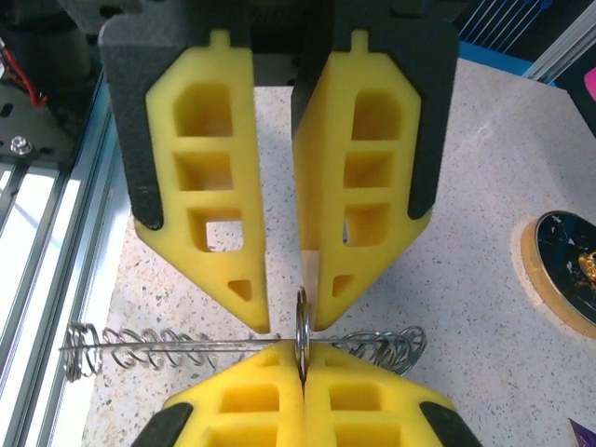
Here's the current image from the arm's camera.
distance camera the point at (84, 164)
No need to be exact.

~31 cm

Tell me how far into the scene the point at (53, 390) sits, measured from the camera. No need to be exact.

~22 cm

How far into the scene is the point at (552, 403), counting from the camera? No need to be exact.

~33 cm

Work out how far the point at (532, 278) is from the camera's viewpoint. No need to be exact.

~40 cm

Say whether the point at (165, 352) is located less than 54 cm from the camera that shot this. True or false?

true

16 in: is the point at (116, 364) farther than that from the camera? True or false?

false

